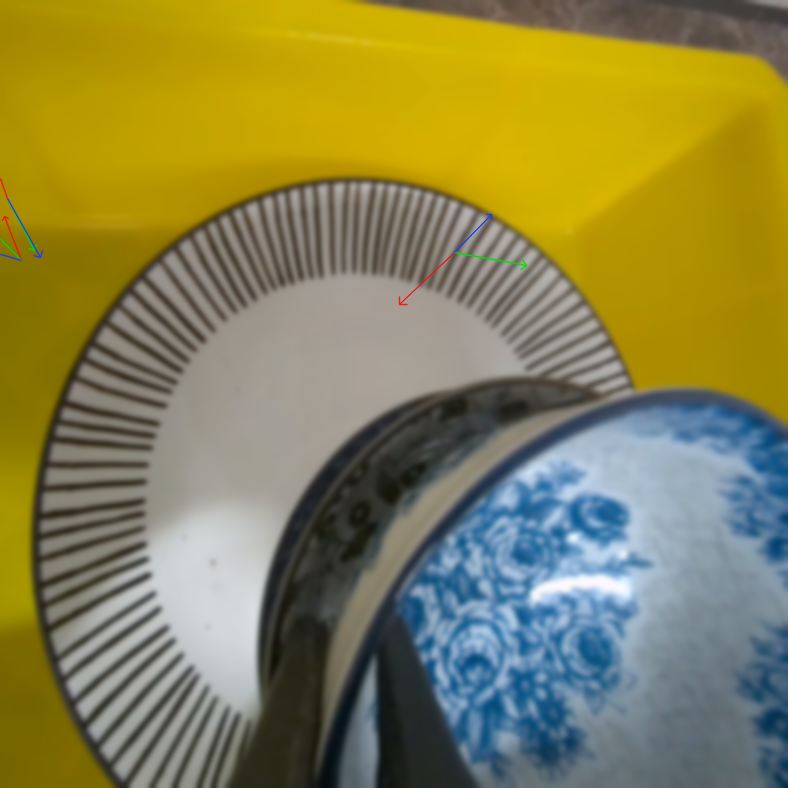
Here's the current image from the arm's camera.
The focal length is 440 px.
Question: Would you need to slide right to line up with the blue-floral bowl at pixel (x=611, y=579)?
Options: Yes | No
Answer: Yes

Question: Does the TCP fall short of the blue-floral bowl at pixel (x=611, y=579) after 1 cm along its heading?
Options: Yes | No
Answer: Yes

